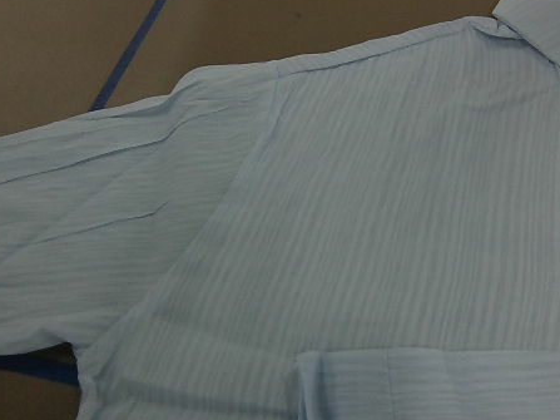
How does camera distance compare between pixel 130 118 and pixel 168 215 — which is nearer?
pixel 168 215

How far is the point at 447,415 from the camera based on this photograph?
259 mm

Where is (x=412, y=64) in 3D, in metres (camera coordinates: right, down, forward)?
(0.089, -0.098, 0.381)

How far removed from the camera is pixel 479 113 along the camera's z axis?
34.8 centimetres

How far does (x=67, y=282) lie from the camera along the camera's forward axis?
33.2 centimetres

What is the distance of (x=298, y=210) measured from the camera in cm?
33.3

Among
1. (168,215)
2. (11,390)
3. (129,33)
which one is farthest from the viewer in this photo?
(129,33)

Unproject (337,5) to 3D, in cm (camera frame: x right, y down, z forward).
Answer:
(4.3, -15.4, 42.8)

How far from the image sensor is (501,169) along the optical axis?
1.060ft

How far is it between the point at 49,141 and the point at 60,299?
0.123m

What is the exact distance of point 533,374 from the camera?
0.261m

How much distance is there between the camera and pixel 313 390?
10.83 inches

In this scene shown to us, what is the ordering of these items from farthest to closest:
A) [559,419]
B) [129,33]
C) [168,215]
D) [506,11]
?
[129,33] > [506,11] > [168,215] > [559,419]

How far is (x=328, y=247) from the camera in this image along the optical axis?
0.316 m

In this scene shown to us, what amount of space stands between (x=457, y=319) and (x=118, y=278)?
183 millimetres

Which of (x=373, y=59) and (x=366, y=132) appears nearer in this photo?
(x=366, y=132)

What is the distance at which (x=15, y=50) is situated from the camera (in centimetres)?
46.4

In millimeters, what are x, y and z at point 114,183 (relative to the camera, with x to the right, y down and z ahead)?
(-103, -17, 368)

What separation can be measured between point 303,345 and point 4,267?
18.2 centimetres

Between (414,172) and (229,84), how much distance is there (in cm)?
14.6

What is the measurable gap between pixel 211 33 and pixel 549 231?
27.7 cm

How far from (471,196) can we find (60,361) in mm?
235

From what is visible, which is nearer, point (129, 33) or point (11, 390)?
point (11, 390)
